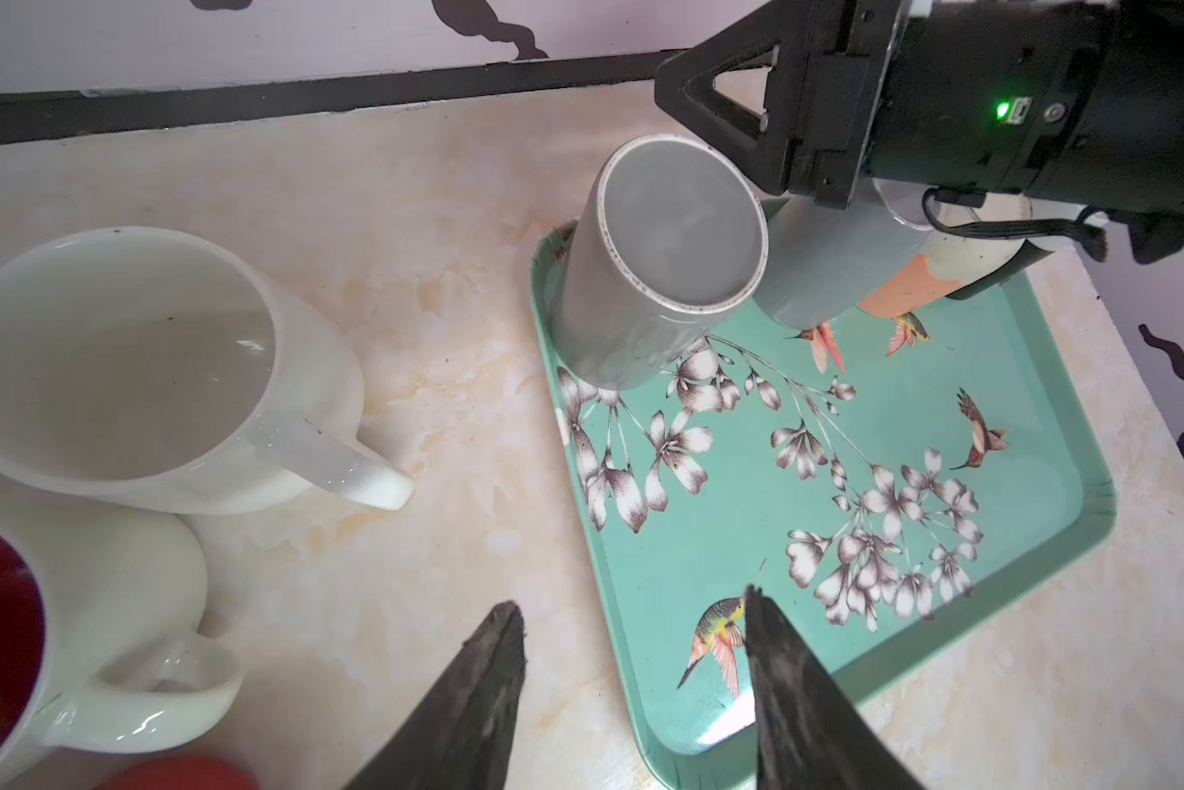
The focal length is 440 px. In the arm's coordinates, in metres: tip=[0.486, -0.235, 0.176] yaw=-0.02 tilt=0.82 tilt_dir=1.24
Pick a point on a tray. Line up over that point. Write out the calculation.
Tray: pixel (881, 411)
Spot straight below the gripper: (541, 569)
Error right in the picture: about 0.248 m
Error up in the picture: about 0.095 m
Picture right, in the arm's axes = (cos(yaw), sin(yaw)) = (cos(-0.02), sin(-0.02)) = (1.000, -0.020)
Picture up, in the arm's axes = (-sin(yaw), cos(yaw)) = (0.020, 1.000)
Move = error right * picture right + error up * picture up = 0.248 * (1.000, -0.020) + 0.095 * (0.020, 1.000) = (0.250, 0.090) m
Goal = tip + move = (0.486, -0.235) + (0.250, 0.090) = (0.736, -0.145) m
Length of the move = sqrt(0.250^2 + 0.090^2) = 0.266 m
Lined up already (within 0.02 m)? 0.266 >= 0.02, so no
